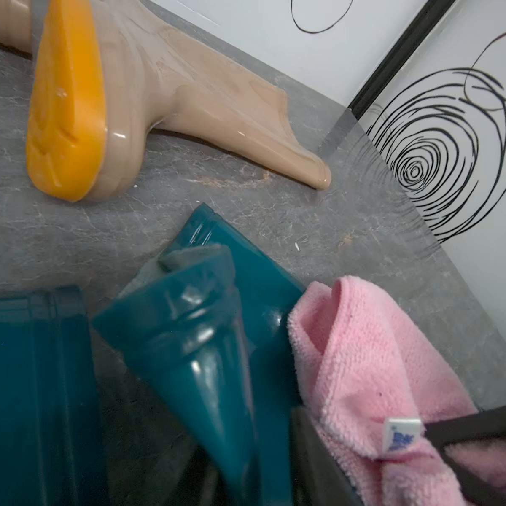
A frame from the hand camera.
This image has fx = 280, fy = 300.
Question: Is the pink cloth seen at column 372, row 373 within 0.04 meters of the gripper's line of approach? Write 1 for yes and 0 for no.
Answer: 0

Question: Would a 0.075 meters advance of the TCP along its approach vector fall short of the pink cloth seen at column 372, row 373? Write 1 for yes and 0 for no.
Answer: 0

